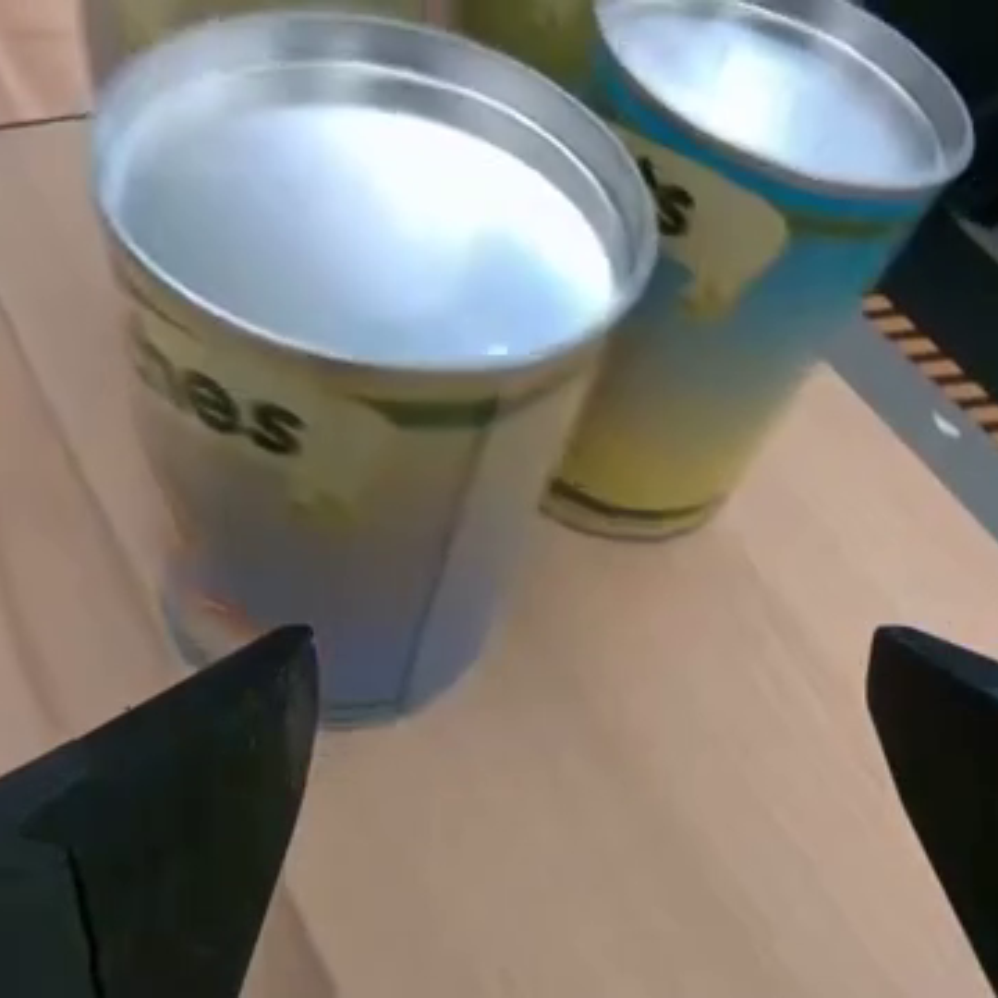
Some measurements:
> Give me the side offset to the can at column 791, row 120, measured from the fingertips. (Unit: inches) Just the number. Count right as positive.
1.3
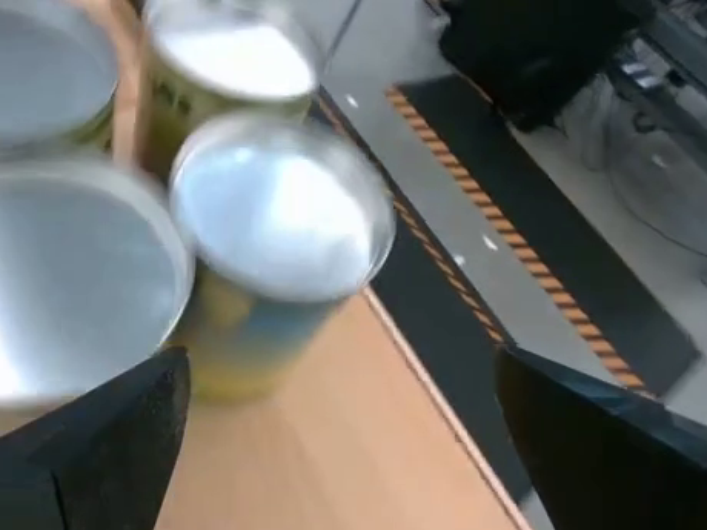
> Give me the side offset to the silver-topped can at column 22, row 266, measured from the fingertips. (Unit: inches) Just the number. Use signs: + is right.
-2.9
